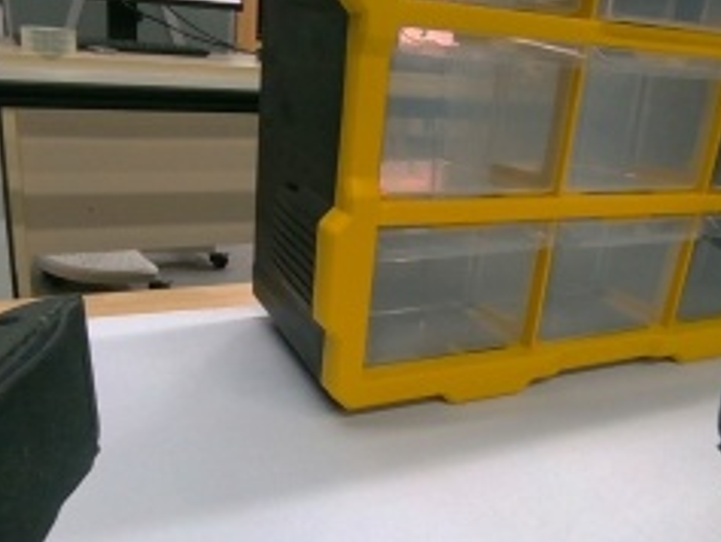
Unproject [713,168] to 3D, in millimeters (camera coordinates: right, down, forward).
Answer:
(225, -65, 430)

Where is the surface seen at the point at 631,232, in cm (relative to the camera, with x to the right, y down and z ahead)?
(16.4, -2.3, 40.7)

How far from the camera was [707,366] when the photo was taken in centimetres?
47.1

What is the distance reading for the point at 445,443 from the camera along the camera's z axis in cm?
35.0

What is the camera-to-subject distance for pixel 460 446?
1.145ft

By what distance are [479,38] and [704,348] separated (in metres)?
0.296

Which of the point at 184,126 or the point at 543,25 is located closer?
the point at 543,25

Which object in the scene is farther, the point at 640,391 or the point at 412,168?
the point at 640,391

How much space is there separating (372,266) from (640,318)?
0.225 meters

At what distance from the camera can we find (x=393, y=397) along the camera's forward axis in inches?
14.48

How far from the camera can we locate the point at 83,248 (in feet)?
4.802

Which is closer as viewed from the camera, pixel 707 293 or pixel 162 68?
pixel 707 293

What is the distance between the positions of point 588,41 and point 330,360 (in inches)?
8.32

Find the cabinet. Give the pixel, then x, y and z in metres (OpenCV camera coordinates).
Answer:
(585,159), at (0.128, -0.063, 0.383)

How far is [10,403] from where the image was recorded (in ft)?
0.230

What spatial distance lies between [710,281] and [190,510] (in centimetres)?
38.9

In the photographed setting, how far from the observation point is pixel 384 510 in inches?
11.60

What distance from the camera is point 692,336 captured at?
1.535 feet
